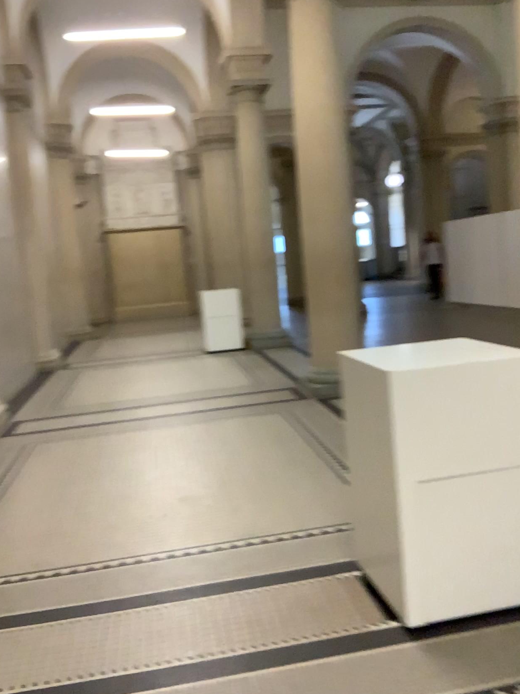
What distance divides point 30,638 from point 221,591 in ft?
2.61

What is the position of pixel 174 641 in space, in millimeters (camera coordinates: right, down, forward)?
(-327, 1129, 2627)

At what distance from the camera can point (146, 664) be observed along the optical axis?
250 cm

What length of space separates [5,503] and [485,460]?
314 cm

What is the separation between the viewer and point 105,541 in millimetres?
3655

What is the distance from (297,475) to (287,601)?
1.60m

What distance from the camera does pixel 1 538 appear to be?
3833 mm

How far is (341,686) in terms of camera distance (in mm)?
2283

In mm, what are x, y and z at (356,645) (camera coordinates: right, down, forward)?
(353, 1086, 2492)

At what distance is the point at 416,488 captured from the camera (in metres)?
2.50

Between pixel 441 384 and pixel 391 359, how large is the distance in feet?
0.77

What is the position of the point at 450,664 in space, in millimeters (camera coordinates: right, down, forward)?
(655, 1086, 2344)

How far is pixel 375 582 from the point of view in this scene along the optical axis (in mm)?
2796

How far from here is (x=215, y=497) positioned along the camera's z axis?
415cm

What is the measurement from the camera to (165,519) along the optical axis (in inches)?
153

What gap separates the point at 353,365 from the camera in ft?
8.95
